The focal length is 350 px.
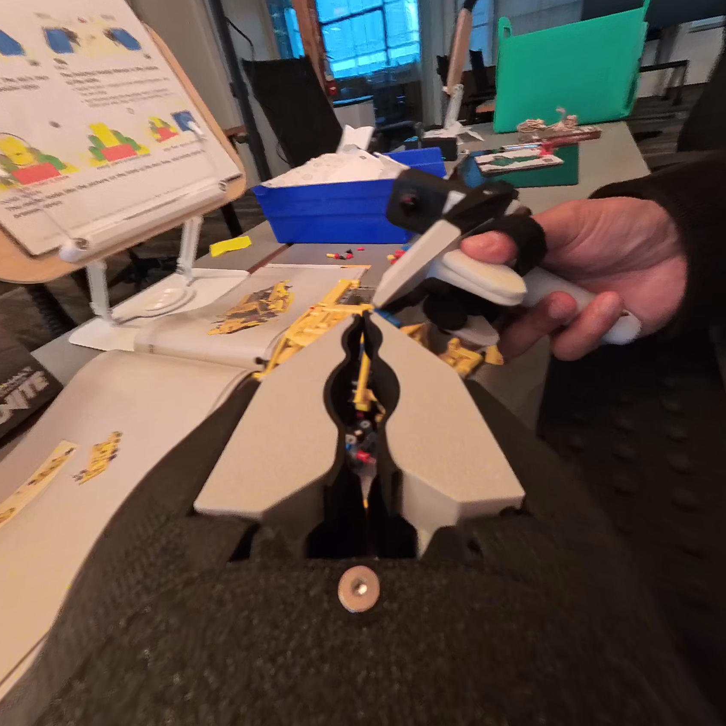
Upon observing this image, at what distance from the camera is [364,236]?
0.571 metres

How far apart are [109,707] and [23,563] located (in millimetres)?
284

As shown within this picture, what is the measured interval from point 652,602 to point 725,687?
0.027m

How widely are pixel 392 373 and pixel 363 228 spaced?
0.511 metres

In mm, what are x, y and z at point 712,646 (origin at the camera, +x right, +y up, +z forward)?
(129, -104, 131)

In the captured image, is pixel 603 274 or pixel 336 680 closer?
pixel 336 680

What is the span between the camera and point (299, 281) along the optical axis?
50.4 cm

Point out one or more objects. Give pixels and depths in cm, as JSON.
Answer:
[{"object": "black chair", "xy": [299, 109], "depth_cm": 133.0}]

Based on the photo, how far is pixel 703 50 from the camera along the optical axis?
13.876 feet

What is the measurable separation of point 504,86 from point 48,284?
3.250 m

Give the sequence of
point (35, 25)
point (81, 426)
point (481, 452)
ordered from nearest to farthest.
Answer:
1. point (481, 452)
2. point (81, 426)
3. point (35, 25)

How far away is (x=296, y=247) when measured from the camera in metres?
0.628

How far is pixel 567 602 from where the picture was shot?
2.09 inches

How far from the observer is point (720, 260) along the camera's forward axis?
0.623ft

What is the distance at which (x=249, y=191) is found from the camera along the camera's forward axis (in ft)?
15.213

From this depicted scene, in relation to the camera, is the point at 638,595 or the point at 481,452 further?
the point at 481,452

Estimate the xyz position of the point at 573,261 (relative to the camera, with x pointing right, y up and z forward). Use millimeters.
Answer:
(120, 59, 194)

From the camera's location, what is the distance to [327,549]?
207 millimetres
